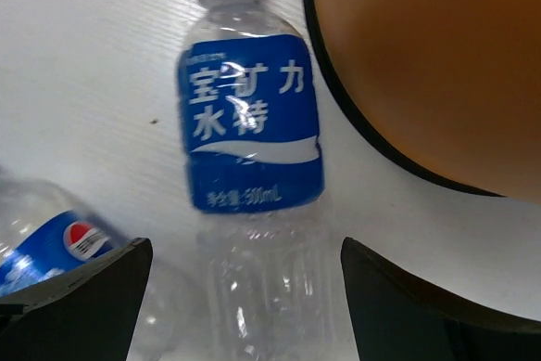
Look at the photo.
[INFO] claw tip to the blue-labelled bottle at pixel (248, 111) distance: 5.4 cm
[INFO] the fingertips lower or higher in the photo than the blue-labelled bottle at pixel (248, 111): lower
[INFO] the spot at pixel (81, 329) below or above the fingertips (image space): below
